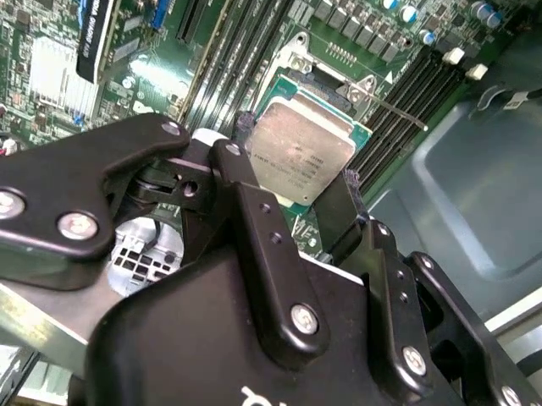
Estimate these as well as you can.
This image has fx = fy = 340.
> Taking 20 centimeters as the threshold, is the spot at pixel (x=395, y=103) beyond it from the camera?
Yes.
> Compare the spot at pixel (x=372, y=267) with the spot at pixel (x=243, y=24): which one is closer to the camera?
The spot at pixel (x=372, y=267).
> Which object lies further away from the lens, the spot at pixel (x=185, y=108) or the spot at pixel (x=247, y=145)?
The spot at pixel (x=185, y=108).
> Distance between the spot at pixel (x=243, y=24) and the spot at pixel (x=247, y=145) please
11.7 centimeters.
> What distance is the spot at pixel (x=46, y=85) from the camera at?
23.1 centimeters.
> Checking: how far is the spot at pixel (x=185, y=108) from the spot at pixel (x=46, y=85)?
9.6 centimeters.
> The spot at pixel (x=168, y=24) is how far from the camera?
21.4 centimeters.
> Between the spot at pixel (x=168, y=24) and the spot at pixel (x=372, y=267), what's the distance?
19.9 centimeters.
